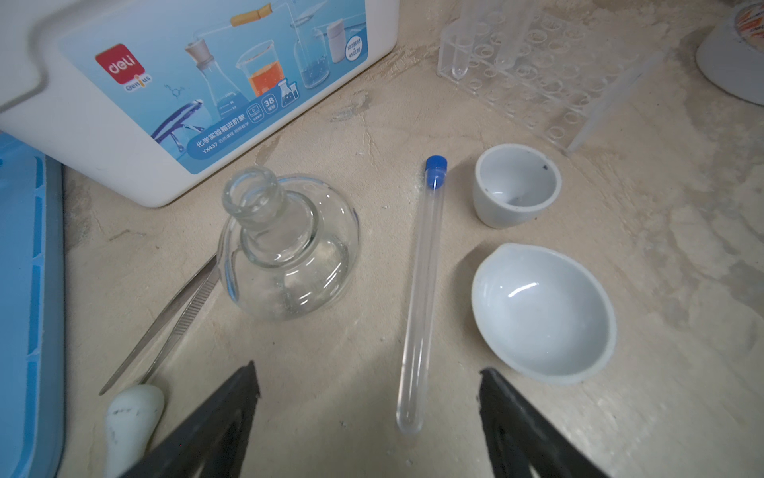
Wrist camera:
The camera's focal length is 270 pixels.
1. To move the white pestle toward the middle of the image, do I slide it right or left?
right
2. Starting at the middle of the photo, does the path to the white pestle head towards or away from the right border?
away from
